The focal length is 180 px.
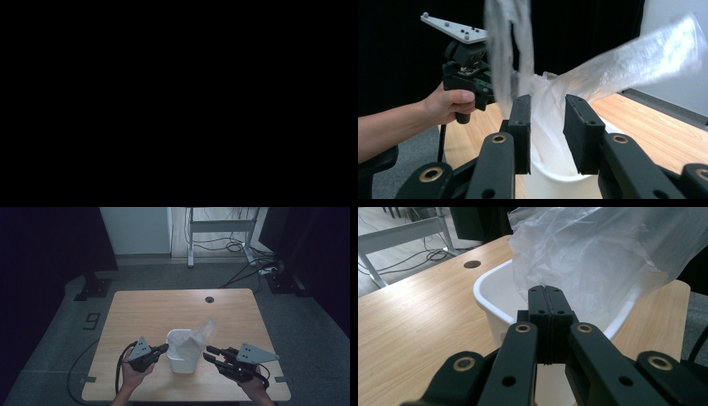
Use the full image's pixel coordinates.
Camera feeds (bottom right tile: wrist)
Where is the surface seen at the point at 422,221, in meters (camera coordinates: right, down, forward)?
(-1.026, -0.789, 1.653)

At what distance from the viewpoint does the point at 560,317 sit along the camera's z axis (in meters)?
0.09

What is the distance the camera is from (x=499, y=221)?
1.61 metres

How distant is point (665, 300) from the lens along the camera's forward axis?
383 millimetres

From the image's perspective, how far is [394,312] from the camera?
36.6 cm

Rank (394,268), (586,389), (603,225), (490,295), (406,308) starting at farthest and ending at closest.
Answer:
(394,268)
(406,308)
(490,295)
(603,225)
(586,389)

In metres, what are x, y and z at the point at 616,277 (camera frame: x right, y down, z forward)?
(0.067, -0.023, 0.143)

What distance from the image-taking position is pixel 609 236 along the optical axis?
137 millimetres

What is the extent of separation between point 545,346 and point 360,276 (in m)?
2.27

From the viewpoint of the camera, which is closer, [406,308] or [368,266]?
[406,308]

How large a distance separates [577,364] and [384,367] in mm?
321

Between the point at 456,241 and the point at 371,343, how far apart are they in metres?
2.19

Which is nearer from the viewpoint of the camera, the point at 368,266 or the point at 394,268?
the point at 368,266

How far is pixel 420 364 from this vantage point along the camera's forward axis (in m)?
0.27

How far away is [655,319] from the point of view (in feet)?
1.12

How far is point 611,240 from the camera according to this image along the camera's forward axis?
5.41 inches

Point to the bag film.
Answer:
[588, 256]

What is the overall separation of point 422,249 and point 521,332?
250.0cm
